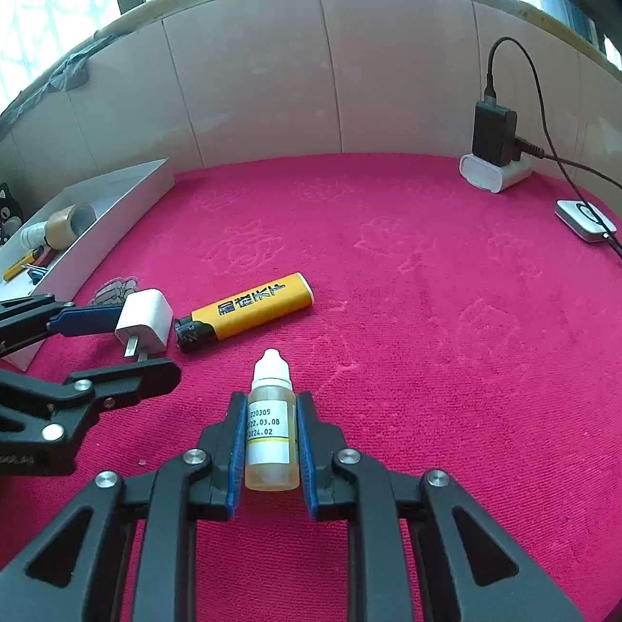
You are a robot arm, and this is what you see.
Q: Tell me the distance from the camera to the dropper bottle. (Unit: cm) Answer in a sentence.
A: The estimated depth of the dropper bottle from the camera is 10.3cm.
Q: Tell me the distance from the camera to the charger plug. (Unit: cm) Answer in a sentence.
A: The estimated depth of the charger plug from the camera is 14.8cm.
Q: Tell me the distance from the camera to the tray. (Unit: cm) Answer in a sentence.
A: The estimated depth of the tray from the camera is 26.2cm.
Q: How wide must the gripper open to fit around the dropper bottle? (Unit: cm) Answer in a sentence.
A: The dropper bottle is approximately 1.9cm in width.
